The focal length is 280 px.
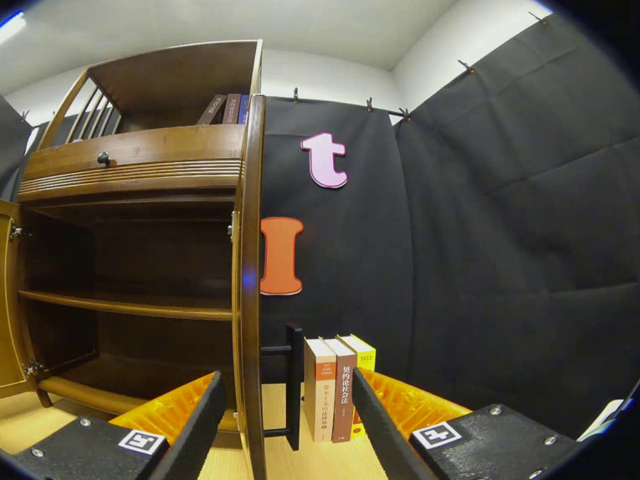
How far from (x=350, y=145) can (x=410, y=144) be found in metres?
0.305

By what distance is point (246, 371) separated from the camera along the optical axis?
14.2 centimetres

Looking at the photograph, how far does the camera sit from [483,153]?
79.8 cm

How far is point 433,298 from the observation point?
3.206ft

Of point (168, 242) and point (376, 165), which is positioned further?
point (376, 165)

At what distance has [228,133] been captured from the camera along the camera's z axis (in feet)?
1.511

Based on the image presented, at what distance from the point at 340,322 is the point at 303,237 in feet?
1.312

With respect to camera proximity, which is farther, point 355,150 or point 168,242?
point 355,150

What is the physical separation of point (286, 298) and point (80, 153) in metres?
0.852

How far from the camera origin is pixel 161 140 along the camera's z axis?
1.414 ft

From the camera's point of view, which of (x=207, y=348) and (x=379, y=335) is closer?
(x=207, y=348)

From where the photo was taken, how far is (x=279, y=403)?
0.703m

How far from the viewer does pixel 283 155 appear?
1064 millimetres

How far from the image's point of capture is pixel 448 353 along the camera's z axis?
84.8cm

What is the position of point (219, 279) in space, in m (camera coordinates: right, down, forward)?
(-0.299, 0.135, 0.755)

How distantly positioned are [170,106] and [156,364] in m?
1.099

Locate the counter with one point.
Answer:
[307,477]

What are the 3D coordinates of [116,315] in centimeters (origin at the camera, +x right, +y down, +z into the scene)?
(-66.4, 28.5, 66.6)
